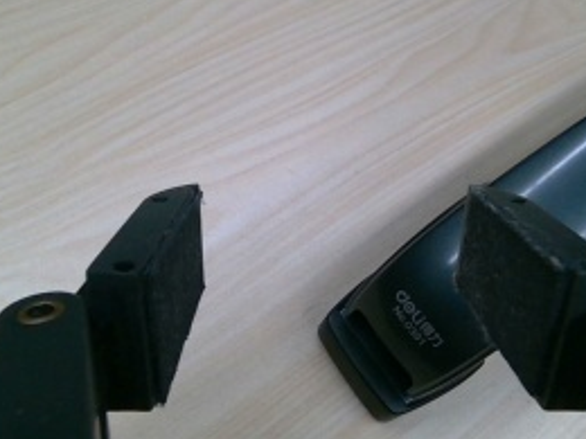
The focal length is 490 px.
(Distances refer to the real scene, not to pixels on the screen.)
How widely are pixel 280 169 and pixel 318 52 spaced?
0.08 metres

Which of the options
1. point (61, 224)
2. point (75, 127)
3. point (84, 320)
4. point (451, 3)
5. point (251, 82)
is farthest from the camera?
point (451, 3)

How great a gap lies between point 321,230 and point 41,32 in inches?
7.25

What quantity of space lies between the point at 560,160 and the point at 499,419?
3.99 inches

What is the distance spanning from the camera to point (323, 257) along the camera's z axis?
0.21m

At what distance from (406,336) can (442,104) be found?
0.15 metres

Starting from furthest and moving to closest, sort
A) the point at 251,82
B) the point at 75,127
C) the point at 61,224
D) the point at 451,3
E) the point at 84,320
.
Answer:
1. the point at 451,3
2. the point at 251,82
3. the point at 75,127
4. the point at 61,224
5. the point at 84,320

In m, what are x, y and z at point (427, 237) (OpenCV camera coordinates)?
(0.046, 0.006, 0.166)

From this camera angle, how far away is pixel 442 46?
0.28 metres

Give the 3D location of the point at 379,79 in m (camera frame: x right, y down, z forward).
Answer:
(0.047, -0.076, 0.266)

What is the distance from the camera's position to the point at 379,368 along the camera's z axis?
0.18m

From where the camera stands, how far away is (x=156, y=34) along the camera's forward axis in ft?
0.88

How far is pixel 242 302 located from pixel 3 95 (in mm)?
158

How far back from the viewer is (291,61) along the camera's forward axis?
26.7 centimetres

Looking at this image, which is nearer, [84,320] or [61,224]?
[84,320]

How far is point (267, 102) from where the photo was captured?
0.826 feet

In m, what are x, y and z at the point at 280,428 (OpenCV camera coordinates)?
(-0.005, 0.077, 0.179)

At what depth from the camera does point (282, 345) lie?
19.4 centimetres

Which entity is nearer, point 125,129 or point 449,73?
point 125,129

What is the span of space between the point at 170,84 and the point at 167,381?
197mm

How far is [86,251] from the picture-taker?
0.672 feet

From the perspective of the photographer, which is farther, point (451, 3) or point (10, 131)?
point (451, 3)

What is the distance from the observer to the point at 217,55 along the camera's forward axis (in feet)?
0.87
